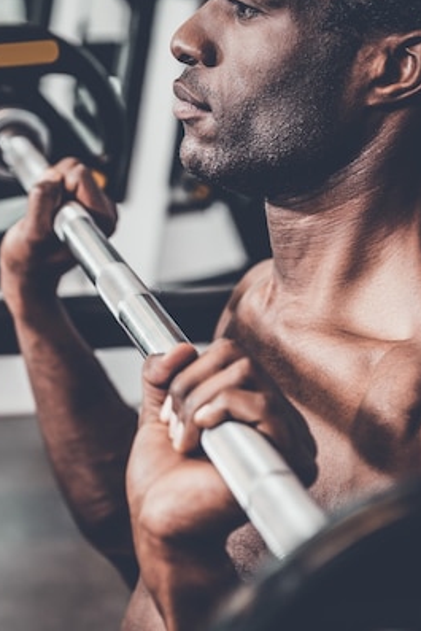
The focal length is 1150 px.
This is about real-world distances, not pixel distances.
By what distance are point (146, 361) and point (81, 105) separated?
40.5 inches

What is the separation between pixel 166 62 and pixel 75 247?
67.3 inches

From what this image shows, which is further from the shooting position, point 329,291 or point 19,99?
point 19,99

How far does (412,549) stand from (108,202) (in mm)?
875

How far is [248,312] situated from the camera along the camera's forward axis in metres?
1.11

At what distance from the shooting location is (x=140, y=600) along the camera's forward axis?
1046 millimetres

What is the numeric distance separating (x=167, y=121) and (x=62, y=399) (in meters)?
1.59

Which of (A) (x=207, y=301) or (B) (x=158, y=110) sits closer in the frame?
(A) (x=207, y=301)

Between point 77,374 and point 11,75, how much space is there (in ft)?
1.92

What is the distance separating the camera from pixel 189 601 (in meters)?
0.82

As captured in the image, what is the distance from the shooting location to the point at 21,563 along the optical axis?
90.2 inches

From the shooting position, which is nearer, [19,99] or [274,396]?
[274,396]

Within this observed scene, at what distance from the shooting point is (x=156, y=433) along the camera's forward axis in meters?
0.84

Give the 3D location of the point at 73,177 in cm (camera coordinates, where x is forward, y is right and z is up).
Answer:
(124, -15, 15)

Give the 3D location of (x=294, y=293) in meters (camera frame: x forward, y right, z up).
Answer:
(1.03, 0.08, 0.02)

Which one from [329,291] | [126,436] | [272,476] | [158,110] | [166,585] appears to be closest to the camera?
[272,476]

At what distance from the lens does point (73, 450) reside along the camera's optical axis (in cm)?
121

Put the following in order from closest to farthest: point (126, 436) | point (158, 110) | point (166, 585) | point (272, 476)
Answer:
1. point (272, 476)
2. point (166, 585)
3. point (126, 436)
4. point (158, 110)

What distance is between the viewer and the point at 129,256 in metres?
2.86

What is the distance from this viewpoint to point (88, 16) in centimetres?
375

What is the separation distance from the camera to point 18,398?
7.97 feet

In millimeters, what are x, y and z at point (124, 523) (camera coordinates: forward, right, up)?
(1200, -90, -219)

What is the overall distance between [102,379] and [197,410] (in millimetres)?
579
